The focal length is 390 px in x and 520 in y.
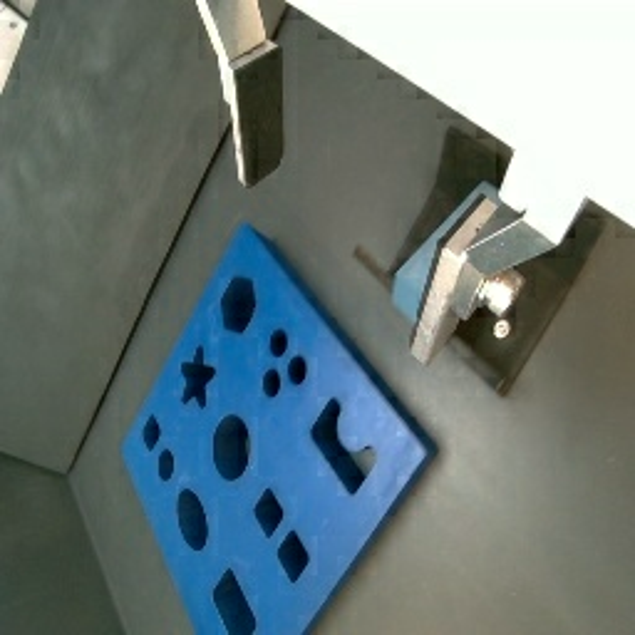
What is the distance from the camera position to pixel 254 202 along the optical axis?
1.431 feet

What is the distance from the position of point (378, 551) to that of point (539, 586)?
0.382ft

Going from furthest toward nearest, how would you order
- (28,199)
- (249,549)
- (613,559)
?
(28,199) > (249,549) > (613,559)

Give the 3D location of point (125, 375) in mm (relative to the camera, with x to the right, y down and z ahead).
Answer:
(-240, 54, 502)

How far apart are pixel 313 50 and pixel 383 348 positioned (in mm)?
261

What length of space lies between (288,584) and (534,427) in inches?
8.08

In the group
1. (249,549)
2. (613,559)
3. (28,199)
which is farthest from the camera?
(28,199)

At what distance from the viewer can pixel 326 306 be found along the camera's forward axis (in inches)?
14.79

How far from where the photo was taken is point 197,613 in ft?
1.115

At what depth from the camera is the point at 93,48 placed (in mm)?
415

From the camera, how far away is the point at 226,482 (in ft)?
1.125

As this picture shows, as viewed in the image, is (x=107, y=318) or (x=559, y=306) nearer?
(x=559, y=306)

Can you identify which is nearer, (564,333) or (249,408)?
(564,333)

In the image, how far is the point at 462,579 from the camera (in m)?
0.290

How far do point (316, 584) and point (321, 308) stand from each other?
16.9cm

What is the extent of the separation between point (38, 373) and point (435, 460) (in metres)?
0.481

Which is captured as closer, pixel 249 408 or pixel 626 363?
pixel 626 363

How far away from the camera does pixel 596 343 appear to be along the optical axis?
10.60 inches

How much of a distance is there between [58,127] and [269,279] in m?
0.287

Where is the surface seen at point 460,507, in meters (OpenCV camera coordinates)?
(0.116, 0.108, 0.297)

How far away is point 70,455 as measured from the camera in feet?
1.726

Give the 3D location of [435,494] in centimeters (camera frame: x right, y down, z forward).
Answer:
(10.0, 10.4, 30.7)

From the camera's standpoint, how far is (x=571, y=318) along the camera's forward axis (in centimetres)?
27.8
